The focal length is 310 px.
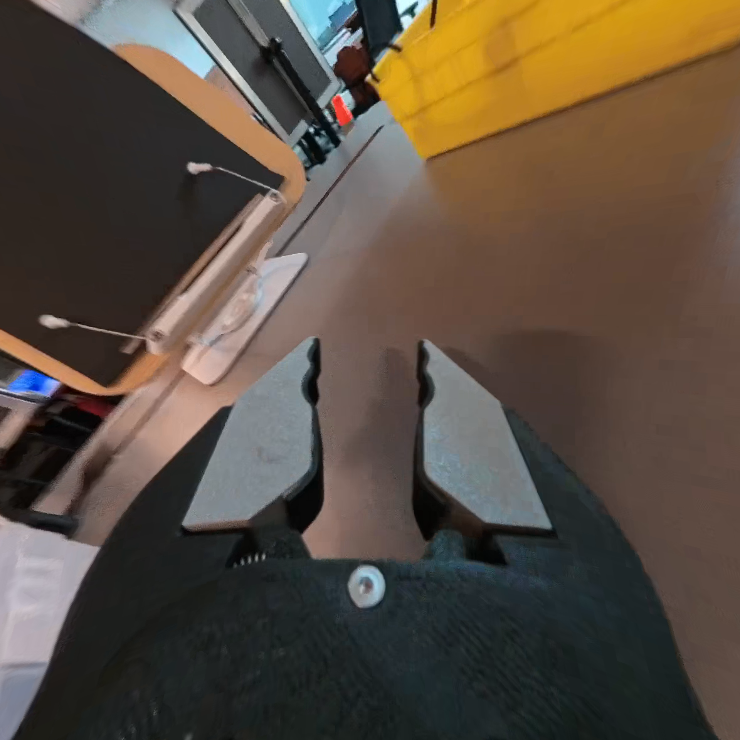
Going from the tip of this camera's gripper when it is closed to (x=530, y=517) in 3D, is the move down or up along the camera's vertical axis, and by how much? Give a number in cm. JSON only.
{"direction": "down", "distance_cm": 4.5}

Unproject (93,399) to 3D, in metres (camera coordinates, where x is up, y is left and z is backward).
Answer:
(-0.227, 2.129, -2.393)

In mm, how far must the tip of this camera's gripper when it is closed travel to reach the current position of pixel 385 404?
70

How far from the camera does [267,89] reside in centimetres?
74.2

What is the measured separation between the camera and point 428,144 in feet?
1.199

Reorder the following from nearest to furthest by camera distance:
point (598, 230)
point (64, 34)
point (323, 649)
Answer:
point (323, 649)
point (598, 230)
point (64, 34)

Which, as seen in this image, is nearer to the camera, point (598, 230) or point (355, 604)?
point (355, 604)

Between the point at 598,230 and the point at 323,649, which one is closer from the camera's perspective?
the point at 323,649

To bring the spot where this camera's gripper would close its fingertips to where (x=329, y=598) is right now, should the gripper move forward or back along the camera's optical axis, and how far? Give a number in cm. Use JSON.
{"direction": "back", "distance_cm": 10.4}

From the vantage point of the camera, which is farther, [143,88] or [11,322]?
[143,88]

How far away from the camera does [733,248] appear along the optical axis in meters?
0.140

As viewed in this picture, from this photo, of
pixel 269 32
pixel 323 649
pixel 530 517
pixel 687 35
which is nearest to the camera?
pixel 323 649

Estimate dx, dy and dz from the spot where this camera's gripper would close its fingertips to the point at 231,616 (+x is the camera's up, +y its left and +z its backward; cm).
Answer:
(-5.2, 2.0, 10.6)

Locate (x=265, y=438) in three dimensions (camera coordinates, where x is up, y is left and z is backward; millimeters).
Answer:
(-18, 28, -82)

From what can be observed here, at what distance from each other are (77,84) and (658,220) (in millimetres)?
520

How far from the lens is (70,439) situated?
1719mm

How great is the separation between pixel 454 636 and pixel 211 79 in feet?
10.352

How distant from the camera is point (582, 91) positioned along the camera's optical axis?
0.843 feet

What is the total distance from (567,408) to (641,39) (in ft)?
0.912

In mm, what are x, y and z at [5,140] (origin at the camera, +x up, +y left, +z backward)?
(217, 344, -293)

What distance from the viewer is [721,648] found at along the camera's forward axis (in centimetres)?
8.8

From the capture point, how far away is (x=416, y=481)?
0.075 meters

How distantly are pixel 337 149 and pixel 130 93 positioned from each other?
1.499 feet

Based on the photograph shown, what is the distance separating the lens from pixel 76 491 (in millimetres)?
461

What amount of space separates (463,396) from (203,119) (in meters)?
0.434

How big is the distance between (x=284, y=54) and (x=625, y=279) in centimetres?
93.3

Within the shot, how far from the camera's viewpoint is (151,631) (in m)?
0.045
